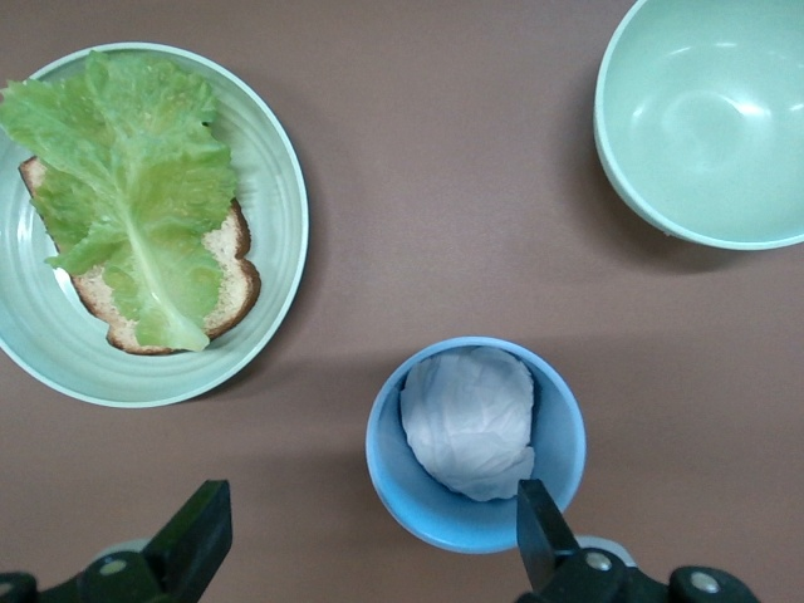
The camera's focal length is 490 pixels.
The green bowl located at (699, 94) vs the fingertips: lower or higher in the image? Higher.
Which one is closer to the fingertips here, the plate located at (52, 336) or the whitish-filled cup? The whitish-filled cup.
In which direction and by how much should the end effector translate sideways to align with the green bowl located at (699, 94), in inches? Right 6.5in.
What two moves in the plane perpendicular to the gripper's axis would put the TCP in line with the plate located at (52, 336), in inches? Left 7.6in and up 1.4in.
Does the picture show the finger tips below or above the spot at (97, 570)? Above.
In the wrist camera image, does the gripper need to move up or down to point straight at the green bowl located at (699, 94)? Up.
